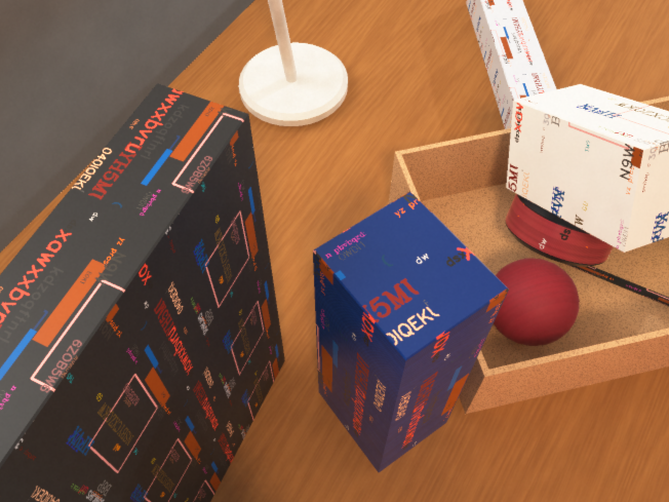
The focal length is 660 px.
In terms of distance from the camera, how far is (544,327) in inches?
19.17

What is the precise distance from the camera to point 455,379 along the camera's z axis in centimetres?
40.4

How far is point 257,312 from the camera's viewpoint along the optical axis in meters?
0.409

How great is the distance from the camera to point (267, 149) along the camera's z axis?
0.645m

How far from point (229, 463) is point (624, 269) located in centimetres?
36.0

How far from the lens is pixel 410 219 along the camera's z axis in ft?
1.143

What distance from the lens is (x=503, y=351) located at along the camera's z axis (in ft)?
1.737

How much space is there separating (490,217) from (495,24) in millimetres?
219

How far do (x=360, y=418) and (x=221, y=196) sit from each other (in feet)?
0.687

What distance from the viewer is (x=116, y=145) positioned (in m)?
0.280

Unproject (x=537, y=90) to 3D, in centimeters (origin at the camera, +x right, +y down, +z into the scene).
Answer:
(18.9, -15.0, 63.3)

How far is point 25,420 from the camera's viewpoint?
0.215 m

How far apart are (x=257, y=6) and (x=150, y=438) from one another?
0.579 m

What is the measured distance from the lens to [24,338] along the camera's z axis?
23.1 cm

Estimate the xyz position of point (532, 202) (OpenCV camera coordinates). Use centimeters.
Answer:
(15.4, -3.8, 52.8)

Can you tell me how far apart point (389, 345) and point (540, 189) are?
25.3 cm

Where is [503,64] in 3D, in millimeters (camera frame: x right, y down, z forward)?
(163, -181, 653)

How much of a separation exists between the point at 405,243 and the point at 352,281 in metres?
0.035
